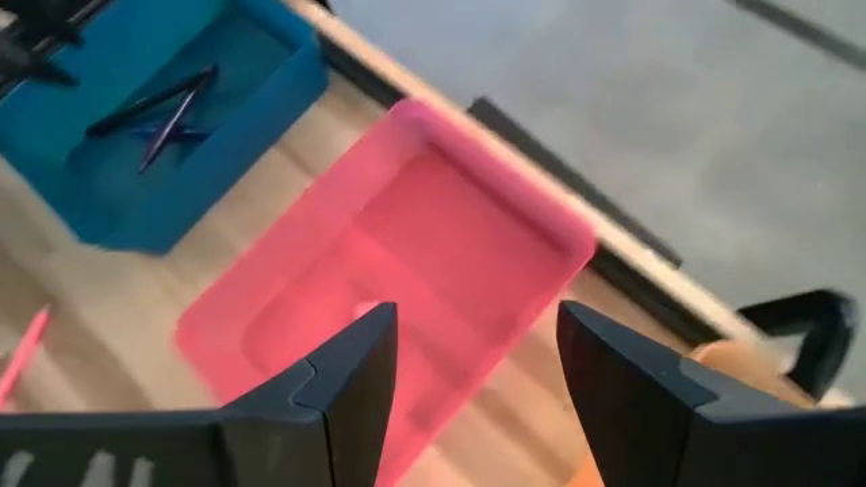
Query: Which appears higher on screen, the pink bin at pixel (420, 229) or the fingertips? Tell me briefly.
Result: The pink bin at pixel (420, 229) is higher in the frame.
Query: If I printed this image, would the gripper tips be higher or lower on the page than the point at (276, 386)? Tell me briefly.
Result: In the image, the gripper tips appear higher than the point at (276, 386).
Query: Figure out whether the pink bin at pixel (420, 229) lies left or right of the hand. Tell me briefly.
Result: The pink bin lies to the gripper's left.
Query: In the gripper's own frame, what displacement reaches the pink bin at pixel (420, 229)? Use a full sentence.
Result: The gripper should go 1.2 inches left, 2.6 inches down and 10.4 inches forward.
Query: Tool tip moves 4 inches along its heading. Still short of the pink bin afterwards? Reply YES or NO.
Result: YES
